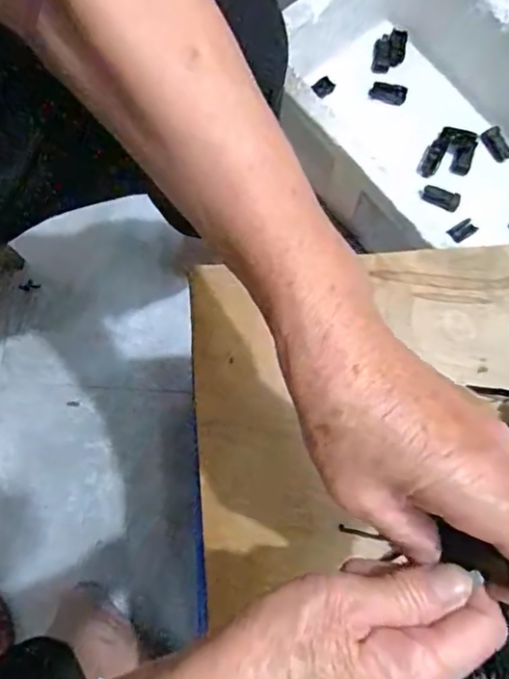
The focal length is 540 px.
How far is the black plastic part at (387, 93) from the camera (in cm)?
72.8
